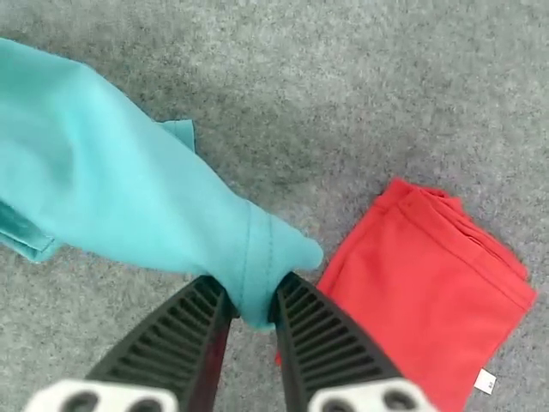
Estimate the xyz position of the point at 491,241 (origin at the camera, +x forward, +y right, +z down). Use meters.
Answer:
(0.295, 0.158, 0.027)

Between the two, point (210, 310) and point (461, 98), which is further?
point (461, 98)

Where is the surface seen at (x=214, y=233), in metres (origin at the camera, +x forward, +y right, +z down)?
(0.132, -0.024, 0.009)

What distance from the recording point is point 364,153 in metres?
0.302

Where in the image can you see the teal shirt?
[111, 188]

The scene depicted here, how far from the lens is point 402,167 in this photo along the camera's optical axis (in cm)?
30.9

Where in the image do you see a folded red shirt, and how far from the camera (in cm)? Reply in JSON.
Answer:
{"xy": [421, 284], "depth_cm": 28.6}

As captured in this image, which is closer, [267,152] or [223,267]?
[223,267]

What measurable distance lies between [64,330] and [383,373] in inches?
10.03

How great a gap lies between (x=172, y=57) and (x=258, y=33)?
64mm

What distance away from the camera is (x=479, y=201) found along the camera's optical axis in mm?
324

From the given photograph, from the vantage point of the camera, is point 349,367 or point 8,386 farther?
point 8,386

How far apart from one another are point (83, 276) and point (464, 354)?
285 mm

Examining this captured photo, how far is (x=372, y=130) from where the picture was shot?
30.3cm

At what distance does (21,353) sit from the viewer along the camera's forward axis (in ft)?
0.856

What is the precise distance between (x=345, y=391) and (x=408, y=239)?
0.216m

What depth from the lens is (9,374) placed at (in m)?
0.260

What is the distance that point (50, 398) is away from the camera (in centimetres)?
6.9

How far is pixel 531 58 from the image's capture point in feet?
1.079
